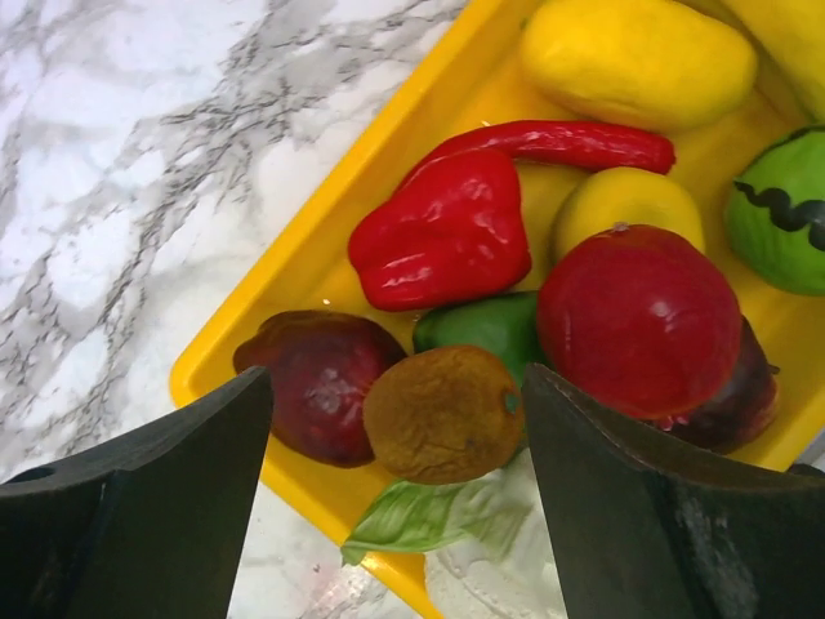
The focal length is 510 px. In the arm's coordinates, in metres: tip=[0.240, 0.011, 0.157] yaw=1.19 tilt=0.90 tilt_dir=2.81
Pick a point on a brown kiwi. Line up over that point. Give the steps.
Brown kiwi: at (445, 413)
Where the gripper would land: (407, 368)
Gap right in the image ≈ 0.014 m
Gap up in the image ≈ -0.015 m
Image right, in the arm's axes = (cos(yaw), sin(yaw)) = (cos(1.19), sin(1.19)) = (0.372, 0.928)
Image up, in the arm's axes = (-sin(yaw), cos(yaw)) = (-0.928, 0.372)
Move = gap right × image right + gap up × image up = 0.014 × (0.372, 0.928) + (-0.015) × (-0.928, 0.372) = (0.019, 0.007) m
Goal = tip + move = (0.240, 0.011) + (0.019, 0.007) = (0.259, 0.018) m
Distance to move = √(0.019² + 0.007²) = 0.02025 m
Lined up already (within 0.02 m)? 0.02025 ≥ 0.02, so no
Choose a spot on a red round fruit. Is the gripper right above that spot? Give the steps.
Red round fruit: at (637, 320)
Where the gripper would land: (407, 368)
Gap right in the image ≈ 0.079 m
Gap up in the image ≈ 0.016 m
Image right, in the arm's axes = (cos(yaw), sin(yaw)) = (cos(1.19), sin(1.19)) = (0.372, 0.928)
Image up, in the arm's axes = (-sin(yaw), cos(yaw)) = (-0.928, 0.372)
Move = gap right × image right + gap up × image up = 0.079 × (0.372, 0.928) + 0.016 × (-0.928, 0.372) = (0.015, 0.079) m
Goal = tip + move = (0.240, 0.011) + (0.015, 0.079) = (0.255, 0.090) m
Distance to move = √(0.015² + 0.079²) = 0.080 m
Lined up (within 0.02 m)? 0.080 ≥ 0.02, so no
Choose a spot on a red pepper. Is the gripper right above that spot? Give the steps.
Red pepper: at (451, 232)
Where the gripper would land: (407, 368)
Gap right in the image ≈ 0.017 m
Gap up in the image ≈ 0.057 m
Image right, in the arm's axes = (cos(yaw), sin(yaw)) = (cos(1.19), sin(1.19)) = (0.372, 0.928)
Image up, in the arm's axes = (-sin(yaw), cos(yaw)) = (-0.928, 0.372)
Move = gap right × image right + gap up × image up = 0.017 × (0.372, 0.928) + 0.057 × (-0.928, 0.372) = (-0.047, 0.037) m
Goal = tip + move = (0.240, 0.011) + (-0.047, 0.037) = (0.193, 0.048) m
Distance to move = √((-0.047)² + 0.037²) = 0.060 m
Lined up (within 0.02 m)? 0.060 ≥ 0.02, so no
